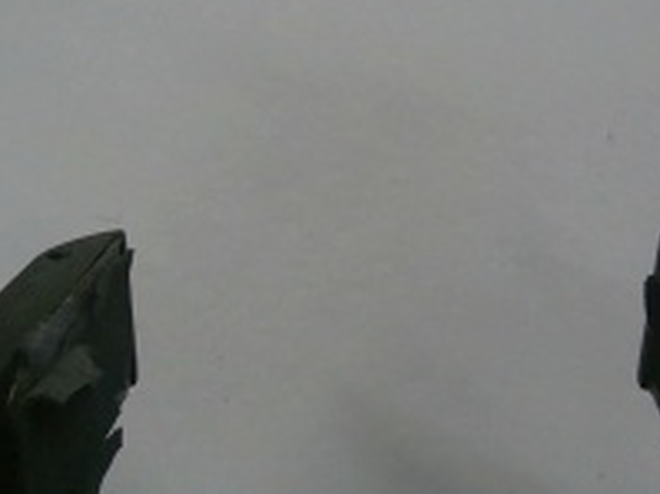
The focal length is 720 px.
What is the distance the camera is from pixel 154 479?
0.142 metres

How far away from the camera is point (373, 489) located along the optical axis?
143 millimetres

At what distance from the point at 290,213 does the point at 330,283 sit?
0.067 feet

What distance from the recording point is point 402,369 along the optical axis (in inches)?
6.08

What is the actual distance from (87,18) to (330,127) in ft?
0.251

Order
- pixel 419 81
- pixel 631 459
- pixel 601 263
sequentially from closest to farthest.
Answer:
pixel 631 459 → pixel 601 263 → pixel 419 81

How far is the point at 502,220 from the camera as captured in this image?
173mm

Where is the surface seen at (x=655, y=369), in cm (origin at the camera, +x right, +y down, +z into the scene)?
(4.2, 1.6, 9.4)

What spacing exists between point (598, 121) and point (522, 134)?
0.070 feet

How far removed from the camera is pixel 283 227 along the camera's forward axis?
17.0 cm

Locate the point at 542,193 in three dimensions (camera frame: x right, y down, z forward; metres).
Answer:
(0.052, -0.013, 0.177)

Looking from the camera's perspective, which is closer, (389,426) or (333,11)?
(389,426)

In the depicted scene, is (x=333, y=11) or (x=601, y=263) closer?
(x=601, y=263)

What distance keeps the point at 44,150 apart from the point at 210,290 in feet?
0.190

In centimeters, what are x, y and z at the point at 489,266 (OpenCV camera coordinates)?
(3.7, 0.5, 16.7)

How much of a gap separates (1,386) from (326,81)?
14.0 cm

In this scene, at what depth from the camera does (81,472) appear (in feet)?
0.262

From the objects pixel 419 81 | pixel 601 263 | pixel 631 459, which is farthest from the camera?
pixel 419 81

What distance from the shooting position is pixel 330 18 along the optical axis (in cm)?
20.2

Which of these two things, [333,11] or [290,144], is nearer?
[290,144]

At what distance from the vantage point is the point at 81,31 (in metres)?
0.197

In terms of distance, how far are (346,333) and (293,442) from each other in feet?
0.086

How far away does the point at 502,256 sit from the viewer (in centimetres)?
16.8
